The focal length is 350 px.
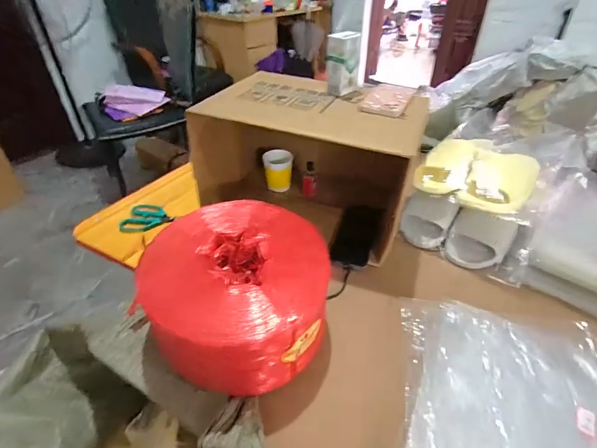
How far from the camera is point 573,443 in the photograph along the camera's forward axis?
42.5cm

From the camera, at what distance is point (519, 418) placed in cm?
44.9

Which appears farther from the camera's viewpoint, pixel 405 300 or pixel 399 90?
pixel 399 90

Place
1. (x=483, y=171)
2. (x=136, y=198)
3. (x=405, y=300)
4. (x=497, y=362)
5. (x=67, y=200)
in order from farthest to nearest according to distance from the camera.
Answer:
1. (x=67, y=200)
2. (x=136, y=198)
3. (x=483, y=171)
4. (x=405, y=300)
5. (x=497, y=362)

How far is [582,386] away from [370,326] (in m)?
0.313

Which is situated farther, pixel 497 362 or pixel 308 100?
pixel 308 100

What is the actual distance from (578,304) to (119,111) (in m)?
2.226

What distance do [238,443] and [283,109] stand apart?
0.536 m

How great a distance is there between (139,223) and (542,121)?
2650mm

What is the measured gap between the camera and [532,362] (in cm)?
50.7

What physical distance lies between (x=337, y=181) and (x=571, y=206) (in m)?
0.592

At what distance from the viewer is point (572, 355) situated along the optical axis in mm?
513

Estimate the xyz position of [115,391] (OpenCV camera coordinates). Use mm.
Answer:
(-365, 336, 733)

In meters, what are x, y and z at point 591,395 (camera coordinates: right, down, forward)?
(0.413, 0.241, 0.465)

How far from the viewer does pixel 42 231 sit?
6.115 feet

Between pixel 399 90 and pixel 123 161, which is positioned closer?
pixel 399 90

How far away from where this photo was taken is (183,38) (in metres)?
1.935

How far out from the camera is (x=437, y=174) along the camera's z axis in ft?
2.346

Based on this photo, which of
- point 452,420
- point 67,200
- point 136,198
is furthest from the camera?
point 67,200

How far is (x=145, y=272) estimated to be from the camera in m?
0.501

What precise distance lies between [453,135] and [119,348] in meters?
0.792

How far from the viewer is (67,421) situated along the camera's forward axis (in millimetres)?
629

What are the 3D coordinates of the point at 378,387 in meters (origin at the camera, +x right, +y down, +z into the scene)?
(0.131, 0.264, 0.559)
